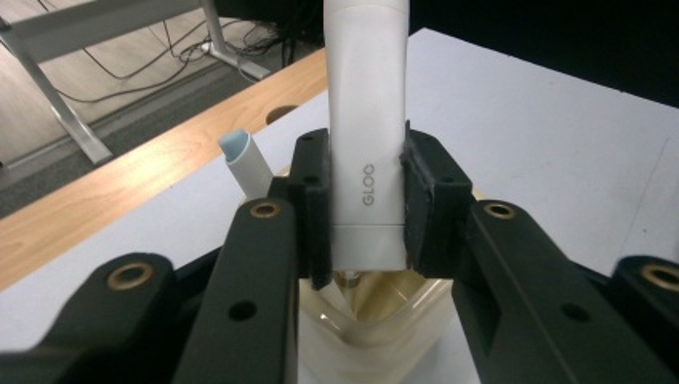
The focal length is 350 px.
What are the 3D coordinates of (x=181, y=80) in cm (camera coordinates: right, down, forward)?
(-75.1, -53.0, 164.5)

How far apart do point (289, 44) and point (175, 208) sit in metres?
1.77

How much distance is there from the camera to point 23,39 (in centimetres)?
118.4

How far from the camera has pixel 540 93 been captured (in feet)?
1.23

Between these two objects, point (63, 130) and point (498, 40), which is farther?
point (63, 130)

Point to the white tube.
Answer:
(367,151)

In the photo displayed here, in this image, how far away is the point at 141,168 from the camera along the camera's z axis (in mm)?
337

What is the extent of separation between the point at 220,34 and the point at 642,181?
1.81 m

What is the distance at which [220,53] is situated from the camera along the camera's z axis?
5.696 feet

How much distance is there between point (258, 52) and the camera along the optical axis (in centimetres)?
181.7

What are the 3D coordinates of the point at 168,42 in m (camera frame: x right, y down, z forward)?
(-0.948, -0.832, 1.917)

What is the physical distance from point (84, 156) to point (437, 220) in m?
1.56

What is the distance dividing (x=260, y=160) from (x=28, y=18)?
1.58 metres

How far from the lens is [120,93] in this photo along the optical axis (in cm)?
157.9

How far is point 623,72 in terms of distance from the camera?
83.6 centimetres

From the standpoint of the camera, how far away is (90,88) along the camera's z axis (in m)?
1.61

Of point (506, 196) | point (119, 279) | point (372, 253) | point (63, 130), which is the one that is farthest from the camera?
point (63, 130)
